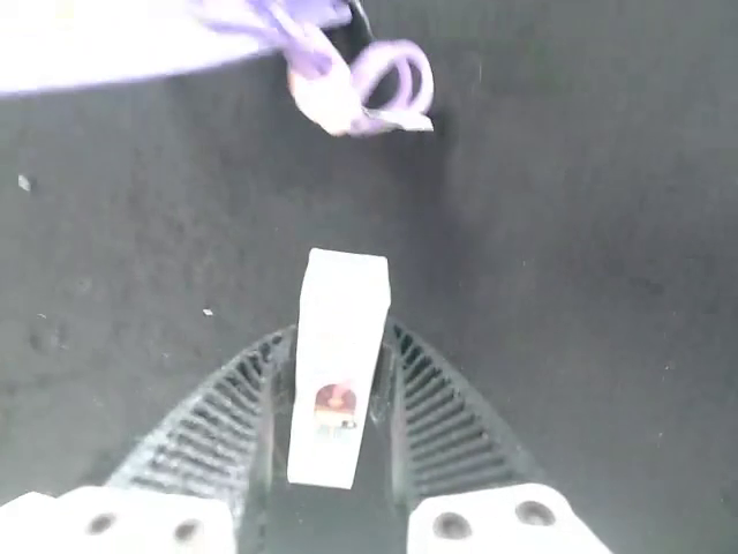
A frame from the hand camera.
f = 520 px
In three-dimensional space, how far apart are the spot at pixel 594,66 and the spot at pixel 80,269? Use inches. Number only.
10.1
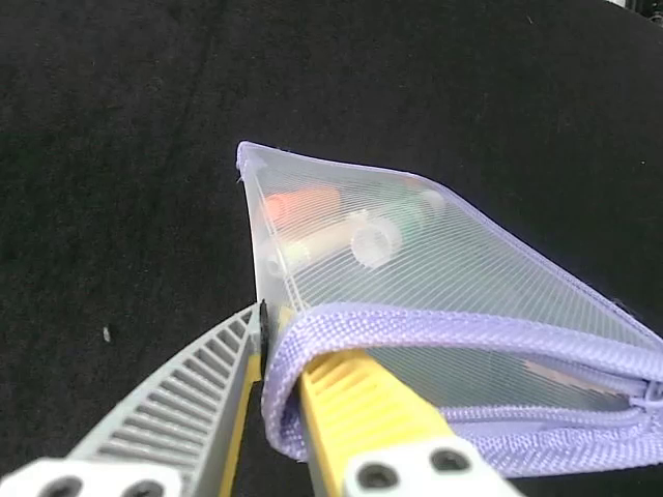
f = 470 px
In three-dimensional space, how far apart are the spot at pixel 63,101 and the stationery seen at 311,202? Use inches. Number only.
5.7
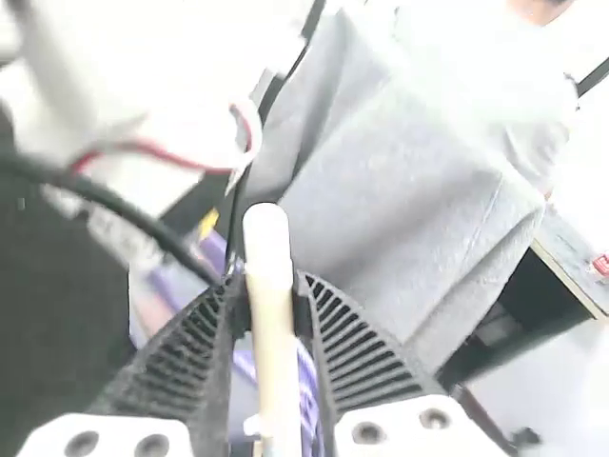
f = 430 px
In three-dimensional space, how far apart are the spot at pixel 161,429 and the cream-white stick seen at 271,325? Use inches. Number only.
2.3
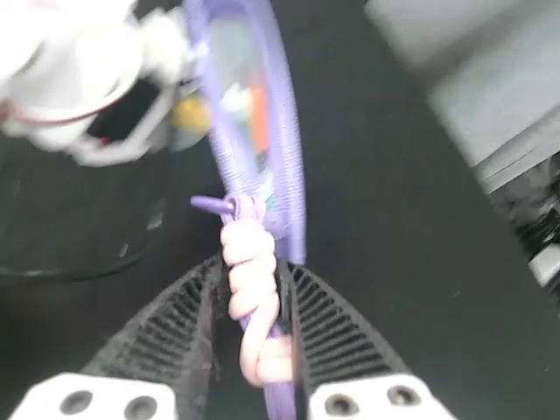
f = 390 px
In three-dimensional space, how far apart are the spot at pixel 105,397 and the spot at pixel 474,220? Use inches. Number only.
14.3
